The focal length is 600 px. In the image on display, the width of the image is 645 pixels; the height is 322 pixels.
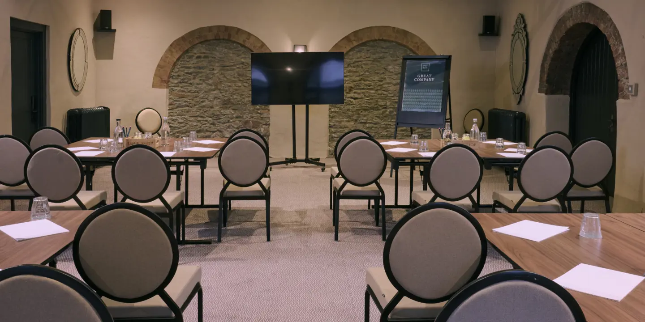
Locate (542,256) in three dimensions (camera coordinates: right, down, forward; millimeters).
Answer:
(843, 364, 2279)

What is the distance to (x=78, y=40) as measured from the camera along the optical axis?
9000mm

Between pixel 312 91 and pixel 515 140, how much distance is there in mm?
3036

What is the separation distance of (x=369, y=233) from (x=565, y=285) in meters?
3.30

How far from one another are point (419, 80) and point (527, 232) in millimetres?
6314

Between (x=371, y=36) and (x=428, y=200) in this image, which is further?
(x=371, y=36)

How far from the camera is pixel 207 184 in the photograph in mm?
7656

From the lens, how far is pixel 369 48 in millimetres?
10102

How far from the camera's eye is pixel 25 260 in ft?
7.21

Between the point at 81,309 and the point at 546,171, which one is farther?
the point at 546,171

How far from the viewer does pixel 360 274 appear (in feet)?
13.4

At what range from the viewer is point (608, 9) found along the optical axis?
6.21 metres

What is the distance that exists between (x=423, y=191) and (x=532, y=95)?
4257 millimetres

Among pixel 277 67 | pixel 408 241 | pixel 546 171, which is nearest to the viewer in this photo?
pixel 408 241

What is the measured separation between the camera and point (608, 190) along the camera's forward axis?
6.73 meters

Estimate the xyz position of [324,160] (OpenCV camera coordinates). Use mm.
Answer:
(34, -4, 10000)

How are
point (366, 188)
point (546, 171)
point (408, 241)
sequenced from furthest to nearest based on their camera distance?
point (366, 188)
point (546, 171)
point (408, 241)

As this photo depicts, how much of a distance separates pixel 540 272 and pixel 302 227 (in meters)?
3.49

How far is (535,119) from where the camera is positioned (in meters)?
8.29

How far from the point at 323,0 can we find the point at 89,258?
8196 mm

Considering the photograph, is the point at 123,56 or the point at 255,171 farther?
the point at 123,56

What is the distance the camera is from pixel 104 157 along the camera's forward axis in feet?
15.9

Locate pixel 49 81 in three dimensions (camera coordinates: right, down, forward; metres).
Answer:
(-3.73, -1.09, 8.12)
